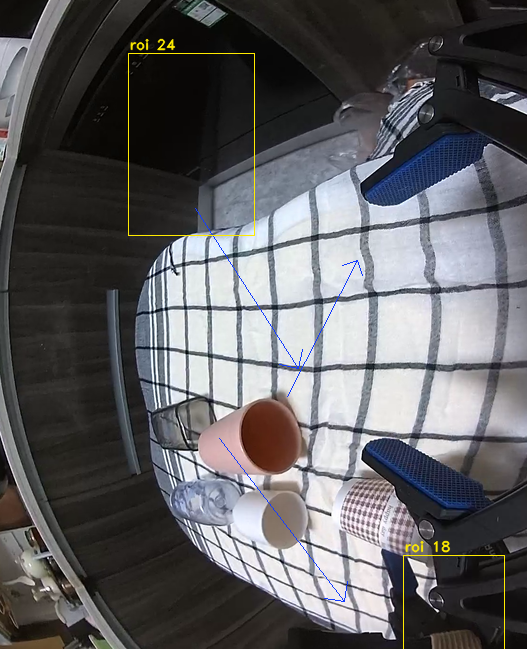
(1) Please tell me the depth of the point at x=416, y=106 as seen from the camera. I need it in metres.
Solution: 0.15
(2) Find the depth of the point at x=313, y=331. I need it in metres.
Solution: 0.26
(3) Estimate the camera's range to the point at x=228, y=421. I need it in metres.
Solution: 0.26
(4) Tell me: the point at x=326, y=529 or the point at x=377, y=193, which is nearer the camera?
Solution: point at x=377, y=193
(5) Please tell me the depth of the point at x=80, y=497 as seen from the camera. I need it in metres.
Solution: 0.63
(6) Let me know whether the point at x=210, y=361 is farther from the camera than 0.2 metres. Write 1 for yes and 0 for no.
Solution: 1
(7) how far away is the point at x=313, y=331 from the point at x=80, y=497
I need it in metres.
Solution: 0.88
